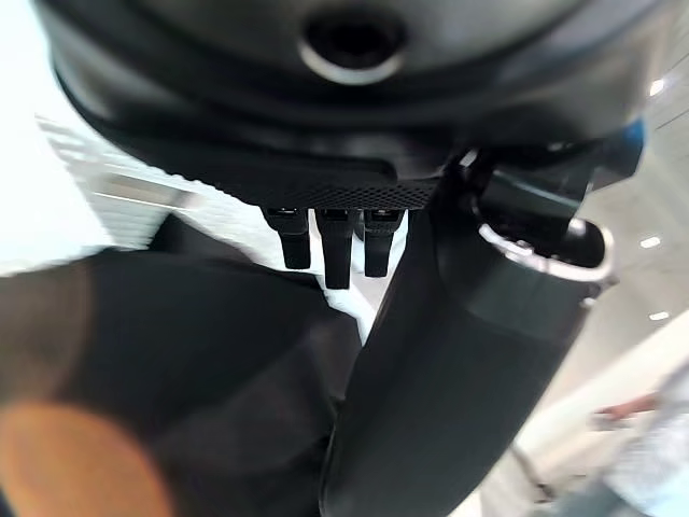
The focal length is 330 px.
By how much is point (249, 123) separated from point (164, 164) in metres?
0.021

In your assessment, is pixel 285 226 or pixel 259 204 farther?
pixel 285 226

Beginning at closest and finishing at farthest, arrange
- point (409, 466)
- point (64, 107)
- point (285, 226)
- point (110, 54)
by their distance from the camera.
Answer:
point (110, 54)
point (409, 466)
point (285, 226)
point (64, 107)

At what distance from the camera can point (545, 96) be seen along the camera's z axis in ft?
0.149

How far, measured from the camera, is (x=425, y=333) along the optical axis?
0.063 m

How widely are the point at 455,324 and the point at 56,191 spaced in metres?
0.288

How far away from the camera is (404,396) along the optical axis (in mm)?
70

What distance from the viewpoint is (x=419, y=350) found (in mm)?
65

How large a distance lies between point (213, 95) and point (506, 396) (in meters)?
0.072

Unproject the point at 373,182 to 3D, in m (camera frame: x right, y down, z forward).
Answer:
(0.003, -0.019, 0.069)

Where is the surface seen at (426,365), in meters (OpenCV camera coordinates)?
(0.013, 0.019, 0.064)

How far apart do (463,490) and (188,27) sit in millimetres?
103

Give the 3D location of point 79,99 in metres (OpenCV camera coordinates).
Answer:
(-0.043, -0.026, 0.050)

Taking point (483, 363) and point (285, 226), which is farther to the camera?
point (285, 226)

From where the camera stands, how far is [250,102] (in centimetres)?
4.8

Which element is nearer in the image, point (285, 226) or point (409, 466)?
point (409, 466)

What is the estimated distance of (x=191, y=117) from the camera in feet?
0.168

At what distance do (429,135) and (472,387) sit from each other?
47mm

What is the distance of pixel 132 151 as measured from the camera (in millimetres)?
58

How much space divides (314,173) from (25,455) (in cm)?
19.4

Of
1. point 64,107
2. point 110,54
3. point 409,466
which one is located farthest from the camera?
point 64,107

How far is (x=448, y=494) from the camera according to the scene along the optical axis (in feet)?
0.265

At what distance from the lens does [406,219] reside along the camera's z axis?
0.471ft
